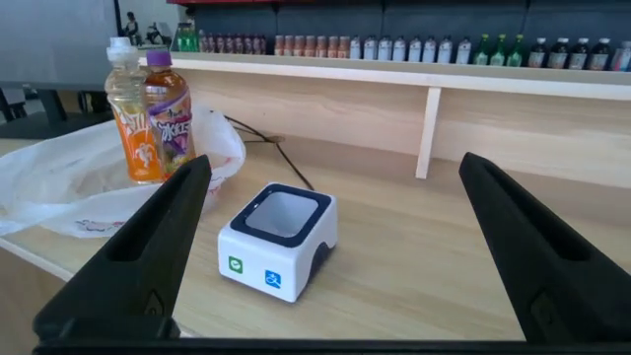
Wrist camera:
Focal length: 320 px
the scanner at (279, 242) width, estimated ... 0.112 m.
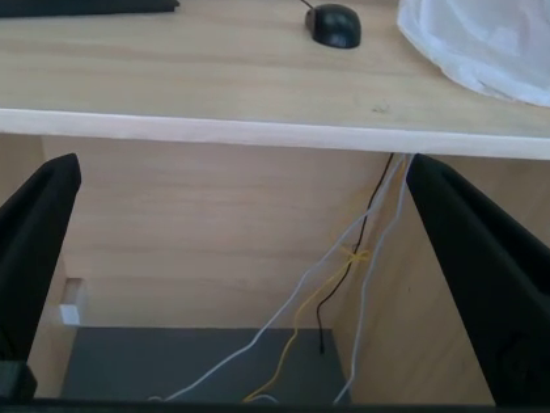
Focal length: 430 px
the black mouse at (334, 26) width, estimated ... 0.057 m.
